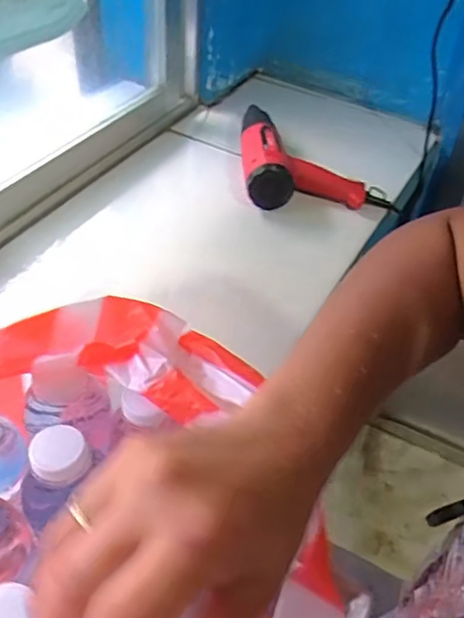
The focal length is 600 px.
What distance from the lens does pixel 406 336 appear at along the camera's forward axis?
32.8 centimetres

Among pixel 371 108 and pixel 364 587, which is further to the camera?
pixel 371 108

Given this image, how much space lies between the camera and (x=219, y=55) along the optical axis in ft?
3.613

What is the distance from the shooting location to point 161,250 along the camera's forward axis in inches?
33.17

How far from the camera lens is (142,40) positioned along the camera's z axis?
109.6cm

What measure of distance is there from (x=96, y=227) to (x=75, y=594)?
0.755 m

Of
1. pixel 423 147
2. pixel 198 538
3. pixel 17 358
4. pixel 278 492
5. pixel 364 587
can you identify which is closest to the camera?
pixel 198 538

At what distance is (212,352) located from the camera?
377 millimetres

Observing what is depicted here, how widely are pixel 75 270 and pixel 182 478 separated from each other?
2.133ft

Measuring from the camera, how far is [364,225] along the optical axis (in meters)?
0.913

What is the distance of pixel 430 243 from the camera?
366 millimetres

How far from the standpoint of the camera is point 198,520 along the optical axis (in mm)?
196

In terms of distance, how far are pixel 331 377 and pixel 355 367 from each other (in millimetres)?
16

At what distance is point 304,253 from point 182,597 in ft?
2.328

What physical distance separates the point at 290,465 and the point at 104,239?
26.95 inches

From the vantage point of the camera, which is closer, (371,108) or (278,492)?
(278,492)

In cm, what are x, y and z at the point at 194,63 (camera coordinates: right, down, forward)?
(-6.7, -44.2, 109.8)

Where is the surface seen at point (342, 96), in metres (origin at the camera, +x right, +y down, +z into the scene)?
(0.219, -0.420, 1.194)

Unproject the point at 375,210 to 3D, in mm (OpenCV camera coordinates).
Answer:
(224, -154, 932)

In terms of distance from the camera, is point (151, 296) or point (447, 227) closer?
point (447, 227)

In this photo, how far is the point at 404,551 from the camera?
1402 millimetres

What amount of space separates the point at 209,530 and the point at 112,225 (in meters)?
0.748

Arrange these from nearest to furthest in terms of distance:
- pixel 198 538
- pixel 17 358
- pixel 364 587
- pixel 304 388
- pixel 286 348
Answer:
pixel 198 538 < pixel 304 388 < pixel 17 358 < pixel 364 587 < pixel 286 348
